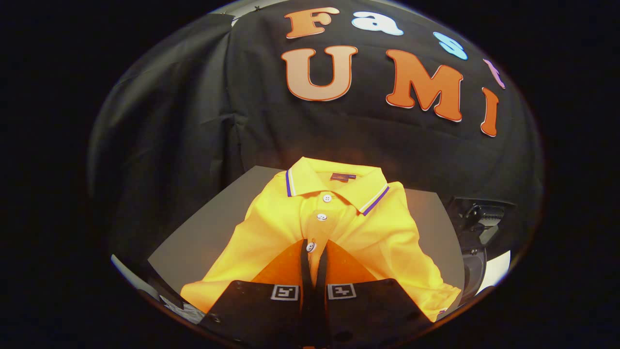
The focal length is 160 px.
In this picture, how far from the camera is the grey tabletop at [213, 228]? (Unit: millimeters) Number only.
209
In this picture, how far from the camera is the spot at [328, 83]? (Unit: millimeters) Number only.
526
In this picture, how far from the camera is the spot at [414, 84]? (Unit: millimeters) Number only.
414
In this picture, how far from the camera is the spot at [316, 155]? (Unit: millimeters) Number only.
736
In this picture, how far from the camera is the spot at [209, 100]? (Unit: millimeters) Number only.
525
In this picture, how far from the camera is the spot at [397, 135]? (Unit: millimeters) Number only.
568
